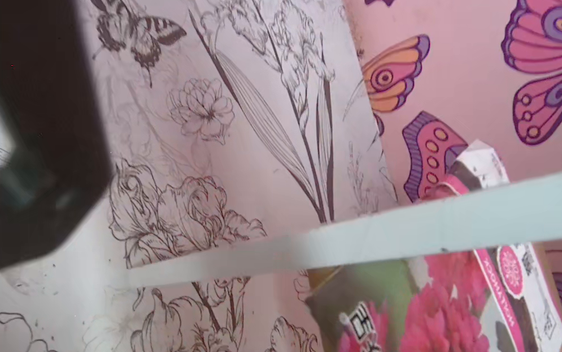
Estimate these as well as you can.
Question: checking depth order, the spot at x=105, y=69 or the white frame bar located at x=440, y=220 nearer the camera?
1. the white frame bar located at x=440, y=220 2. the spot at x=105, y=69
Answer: 1. the white frame bar located at x=440, y=220

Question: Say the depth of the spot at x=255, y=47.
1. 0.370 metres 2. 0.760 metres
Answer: 1. 0.370 metres

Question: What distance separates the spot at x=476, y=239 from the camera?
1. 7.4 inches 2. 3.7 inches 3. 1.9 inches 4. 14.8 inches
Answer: 2. 3.7 inches

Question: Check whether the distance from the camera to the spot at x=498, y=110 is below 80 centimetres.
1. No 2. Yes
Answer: 2. Yes

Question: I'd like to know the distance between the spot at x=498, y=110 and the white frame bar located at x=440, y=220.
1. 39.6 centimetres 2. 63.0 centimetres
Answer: 1. 39.6 centimetres

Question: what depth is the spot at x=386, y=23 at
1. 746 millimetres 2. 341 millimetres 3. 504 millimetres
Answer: 3. 504 millimetres

